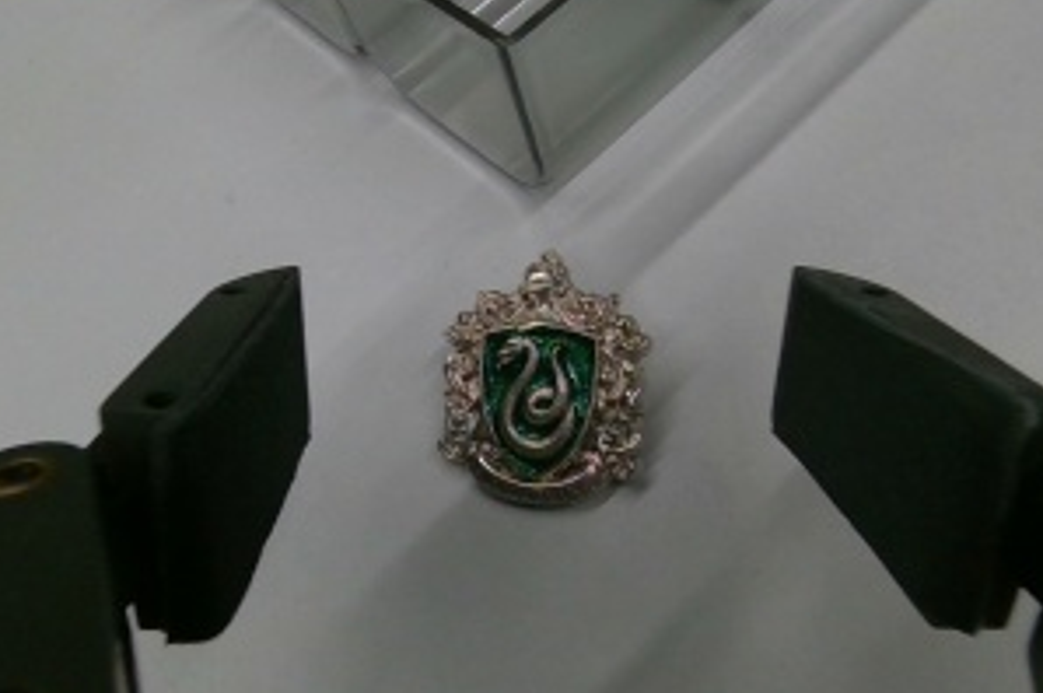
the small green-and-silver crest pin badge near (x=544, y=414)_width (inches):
1.2
